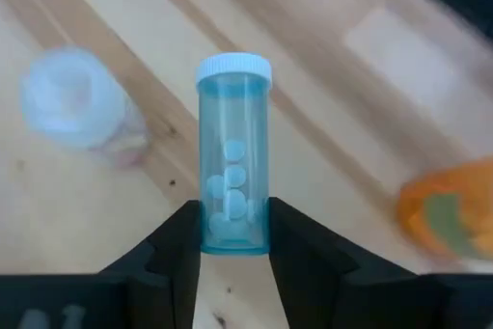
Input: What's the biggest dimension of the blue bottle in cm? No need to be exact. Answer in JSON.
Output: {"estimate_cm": 6}
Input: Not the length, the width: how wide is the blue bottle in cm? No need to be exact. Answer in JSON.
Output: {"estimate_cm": 2}
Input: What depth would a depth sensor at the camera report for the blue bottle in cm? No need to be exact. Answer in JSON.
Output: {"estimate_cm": 10}
